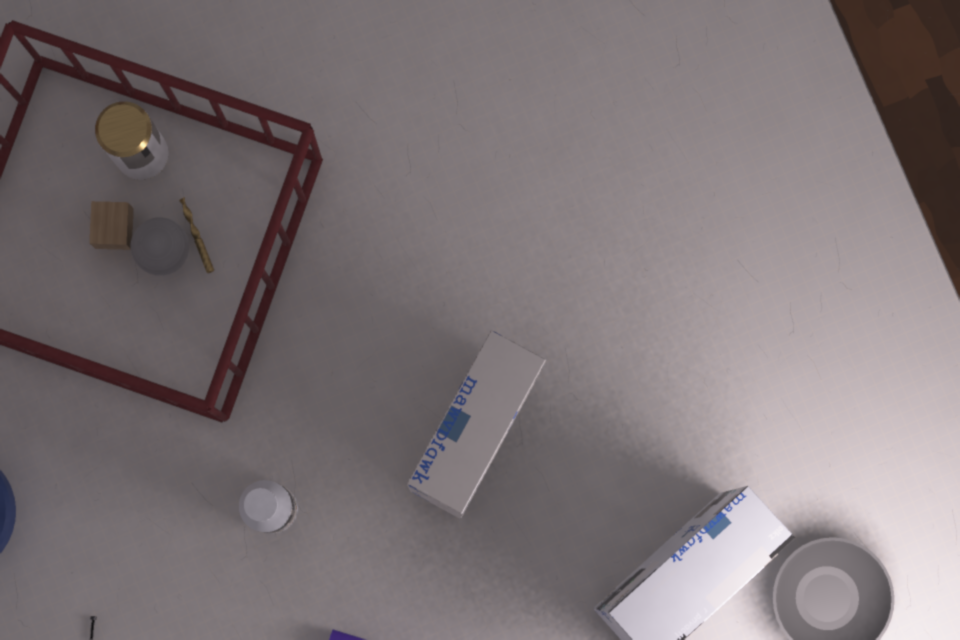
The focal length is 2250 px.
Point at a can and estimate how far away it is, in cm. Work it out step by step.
Position in the image: (131, 140)
Edges: (110, 157), (154, 124)
Apparent size = sqrt((154 - 110)^2 + (157 - 124)^2) = 55 px
Physical size: about 5.1 cm
Depth = focal length * physical size / apparent size = 2250 * 5.1 / 55 = 208.6 cm
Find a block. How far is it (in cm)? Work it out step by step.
Position in the image: (111, 225)
Edges: (110, 248), (112, 202)
Apparent size = sqrt((112 - 110)^2 + (248 - 202)^2) = 46 px
Physical size: about 4.5 cm
Depth = focal length * physical size / apparent size = 2250 * 4.5 / 46 = 220.1 cm
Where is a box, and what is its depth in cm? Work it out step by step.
Position in the image: (475, 424)
Edges: (432, 503), (518, 345)
Apparent size = sqrt((518 - 432)^2 + (503 - 345)^2) = 180 px
Physical size: about 15.9 cm
Depth = focal length * physical size / apparent size = 2250 * 15.9 / 180 = 198.8 cm
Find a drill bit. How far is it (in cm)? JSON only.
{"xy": [197, 238], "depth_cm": 220.9}
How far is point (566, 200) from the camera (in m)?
2.225
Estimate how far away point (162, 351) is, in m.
2.203
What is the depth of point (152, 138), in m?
2.106
